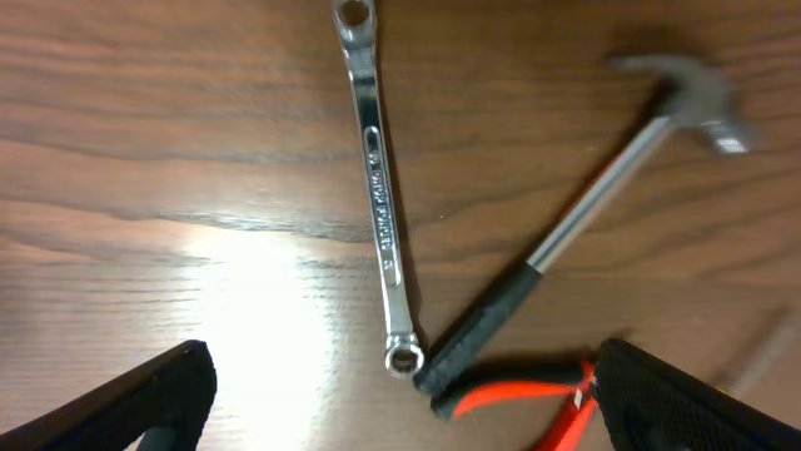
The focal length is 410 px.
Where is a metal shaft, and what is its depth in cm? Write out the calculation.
Location: (648, 138)
Endpoints: (532, 267), (668, 116)
Apparent span = sqrt((668 - 532)^2 + (267 - 116)^2) = 203 px
Real span ≈ 8.2 cm
Depth = focal length * real span / apparent span = 410 * 8.2 / 203 = 16.6 cm
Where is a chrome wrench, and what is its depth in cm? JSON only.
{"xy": [398, 362], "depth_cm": 19.4}
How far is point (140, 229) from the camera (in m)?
0.167
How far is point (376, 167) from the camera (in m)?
0.162
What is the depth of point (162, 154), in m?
0.157
